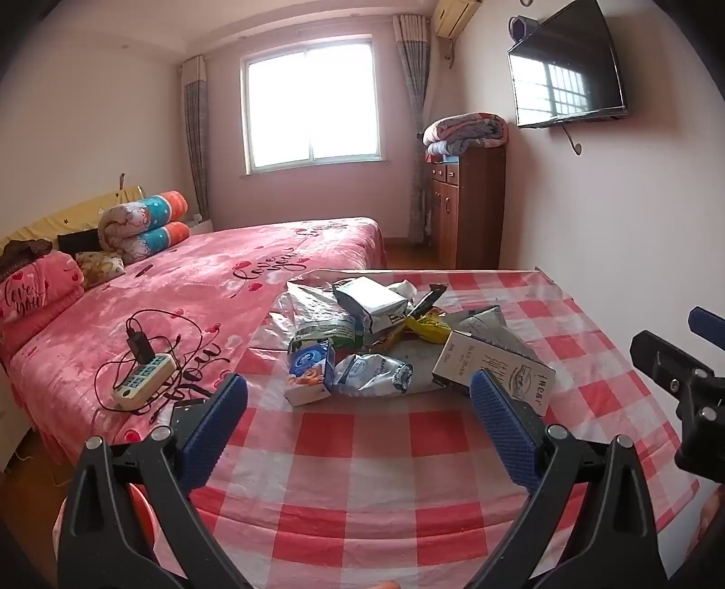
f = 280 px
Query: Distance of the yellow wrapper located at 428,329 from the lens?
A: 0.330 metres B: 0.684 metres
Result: A
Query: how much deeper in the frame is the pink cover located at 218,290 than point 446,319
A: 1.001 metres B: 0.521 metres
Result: B
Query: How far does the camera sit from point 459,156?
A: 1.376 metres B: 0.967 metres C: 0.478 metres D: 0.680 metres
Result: A
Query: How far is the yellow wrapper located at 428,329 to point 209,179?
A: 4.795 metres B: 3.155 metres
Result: B
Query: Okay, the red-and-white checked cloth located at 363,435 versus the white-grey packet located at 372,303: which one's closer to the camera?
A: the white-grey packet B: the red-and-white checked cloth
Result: B
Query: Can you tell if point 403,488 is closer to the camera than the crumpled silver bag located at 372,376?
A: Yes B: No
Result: A
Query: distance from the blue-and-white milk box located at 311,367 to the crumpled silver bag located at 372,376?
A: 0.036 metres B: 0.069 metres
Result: B
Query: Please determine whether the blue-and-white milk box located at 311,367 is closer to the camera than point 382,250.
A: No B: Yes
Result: B
